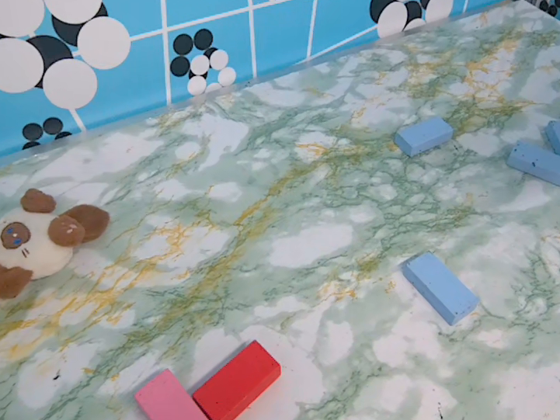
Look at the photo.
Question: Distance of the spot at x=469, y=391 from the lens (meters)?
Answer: 0.391 m

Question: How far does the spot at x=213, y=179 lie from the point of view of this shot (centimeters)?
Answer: 54.7 cm

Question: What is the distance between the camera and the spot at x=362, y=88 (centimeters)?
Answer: 66.3 cm

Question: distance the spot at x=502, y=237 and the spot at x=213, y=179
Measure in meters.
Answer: 0.292 m

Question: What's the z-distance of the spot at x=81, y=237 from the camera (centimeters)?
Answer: 45.7 cm

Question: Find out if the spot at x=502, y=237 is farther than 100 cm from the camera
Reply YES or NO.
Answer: NO

